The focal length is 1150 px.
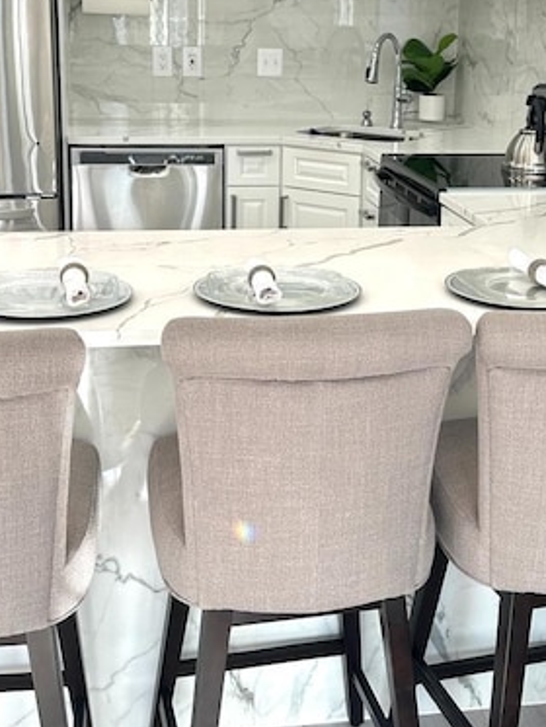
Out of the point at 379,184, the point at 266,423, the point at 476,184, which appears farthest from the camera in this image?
the point at 379,184

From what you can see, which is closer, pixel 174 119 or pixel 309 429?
pixel 309 429

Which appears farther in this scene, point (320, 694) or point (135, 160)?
point (135, 160)

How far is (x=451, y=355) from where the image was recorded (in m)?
1.69

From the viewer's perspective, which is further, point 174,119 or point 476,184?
point 174,119

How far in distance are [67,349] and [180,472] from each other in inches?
16.5

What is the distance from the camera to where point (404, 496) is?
1828 mm

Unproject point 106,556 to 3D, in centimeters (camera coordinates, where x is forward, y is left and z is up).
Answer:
(230, 32, -37)

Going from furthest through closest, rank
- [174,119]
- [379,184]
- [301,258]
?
[174,119] → [379,184] → [301,258]

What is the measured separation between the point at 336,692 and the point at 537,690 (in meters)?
0.45

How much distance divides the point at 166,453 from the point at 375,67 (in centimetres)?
330

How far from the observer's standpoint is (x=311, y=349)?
1.61 m

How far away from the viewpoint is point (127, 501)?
7.49 feet

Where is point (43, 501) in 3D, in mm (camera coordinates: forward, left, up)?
(1719, 332, -198)

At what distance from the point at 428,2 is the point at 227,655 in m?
4.01

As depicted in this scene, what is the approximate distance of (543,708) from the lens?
101 inches

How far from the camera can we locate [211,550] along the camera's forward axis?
1.80m

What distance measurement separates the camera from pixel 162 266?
2369mm

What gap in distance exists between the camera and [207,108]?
520cm

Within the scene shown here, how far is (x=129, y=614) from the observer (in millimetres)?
2344

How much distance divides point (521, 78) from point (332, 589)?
321 centimetres

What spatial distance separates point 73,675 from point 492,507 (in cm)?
86

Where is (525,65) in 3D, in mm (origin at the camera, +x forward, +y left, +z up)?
(4490, -1009, 1191)
